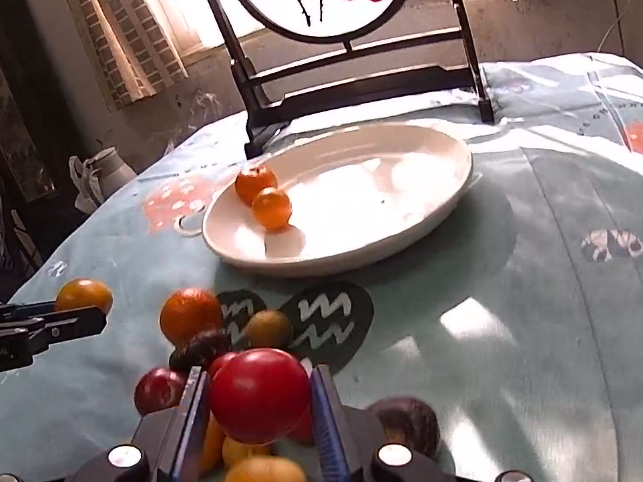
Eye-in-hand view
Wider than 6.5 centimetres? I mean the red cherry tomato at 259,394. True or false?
false
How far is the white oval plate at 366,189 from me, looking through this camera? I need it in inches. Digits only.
14.9
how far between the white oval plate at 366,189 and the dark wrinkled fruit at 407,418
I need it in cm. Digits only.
25.9
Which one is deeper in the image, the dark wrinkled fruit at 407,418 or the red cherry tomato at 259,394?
dark wrinkled fruit
